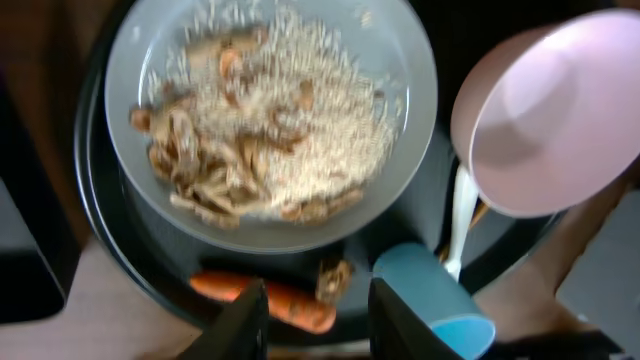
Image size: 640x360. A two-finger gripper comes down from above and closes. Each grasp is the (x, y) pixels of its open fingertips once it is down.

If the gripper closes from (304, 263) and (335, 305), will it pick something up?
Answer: Yes

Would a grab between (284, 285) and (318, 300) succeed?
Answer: No

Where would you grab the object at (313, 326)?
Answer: [[280, 269], [344, 304]]

